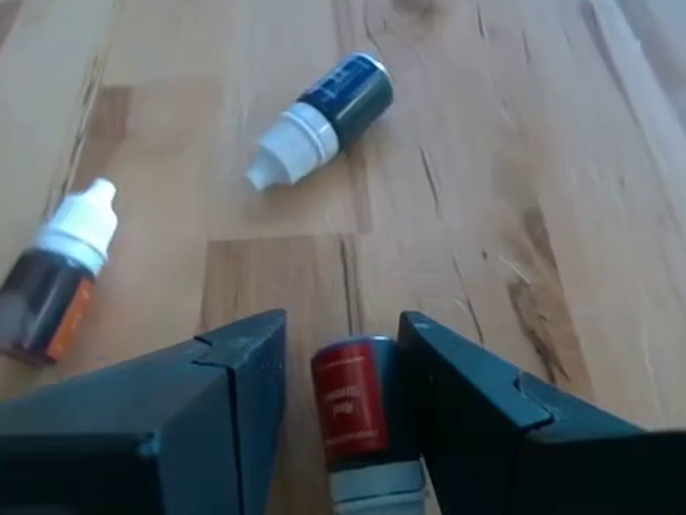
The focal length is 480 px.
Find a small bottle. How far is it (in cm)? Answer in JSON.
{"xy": [31, 319], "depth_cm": 10.3}
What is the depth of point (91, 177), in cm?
13.3
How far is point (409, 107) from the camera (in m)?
0.13
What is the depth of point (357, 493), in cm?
8.2
